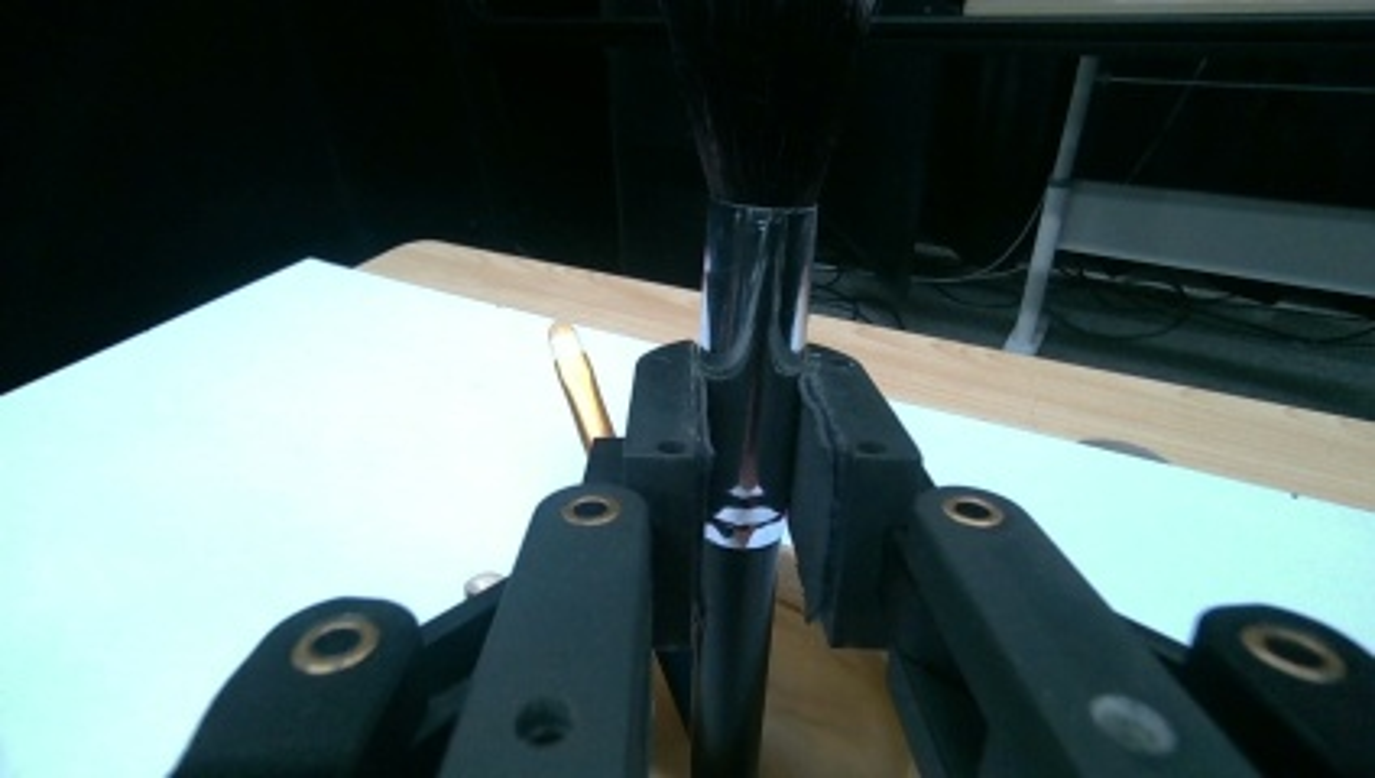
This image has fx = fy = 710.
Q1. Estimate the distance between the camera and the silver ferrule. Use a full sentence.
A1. The silver ferrule lies at roughly 3.4 inches from the camera.

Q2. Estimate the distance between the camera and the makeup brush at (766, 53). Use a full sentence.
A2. The makeup brush at (766, 53) lies at roughly 2.9 inches from the camera.

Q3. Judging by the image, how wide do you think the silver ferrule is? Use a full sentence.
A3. The true width of the silver ferrule is 0.5 inches.

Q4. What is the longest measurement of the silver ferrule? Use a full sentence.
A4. Based on the photo, the length of the silver ferrule is estimated at 1.8 inches.

